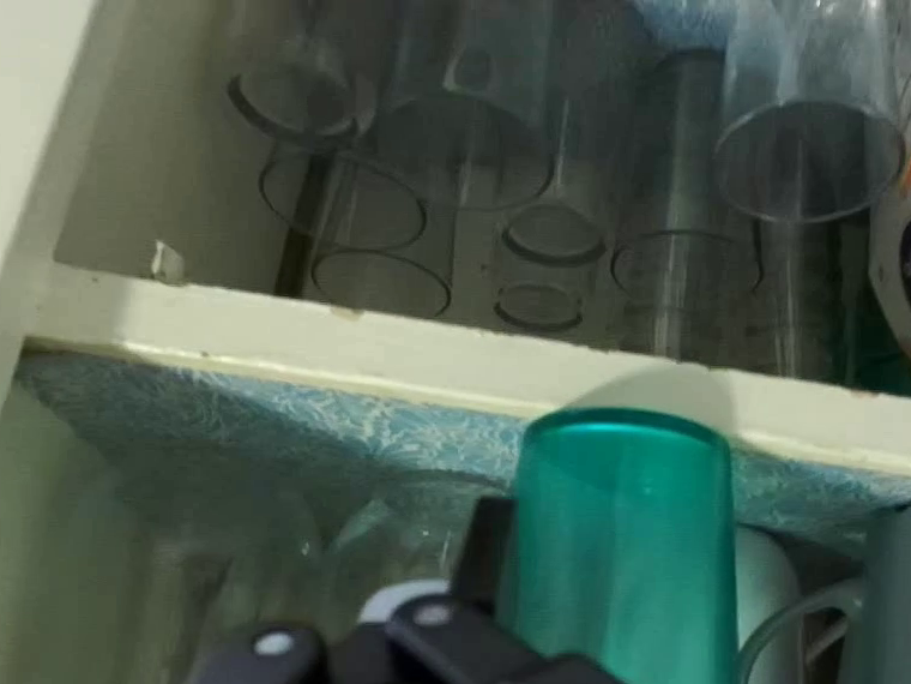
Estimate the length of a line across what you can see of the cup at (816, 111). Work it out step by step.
Actual size ≈ 7.7 cm
Endpoints: (722, 111), (896, 111)
Size in the image = 896 − 722 = 174 px
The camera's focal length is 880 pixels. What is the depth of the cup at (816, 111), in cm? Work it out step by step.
Distance = focal length × actual size ÷ size in the image = 880 × 7.7 ÷ 174 = 38.9 cm
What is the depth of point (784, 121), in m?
0.396
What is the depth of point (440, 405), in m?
0.259
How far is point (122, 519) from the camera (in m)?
0.329
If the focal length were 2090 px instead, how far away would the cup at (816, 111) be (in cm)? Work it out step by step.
Distance = focal length × actual size ÷ size in the image = 2090 × 7.7 ÷ 174 = 92.5 cm
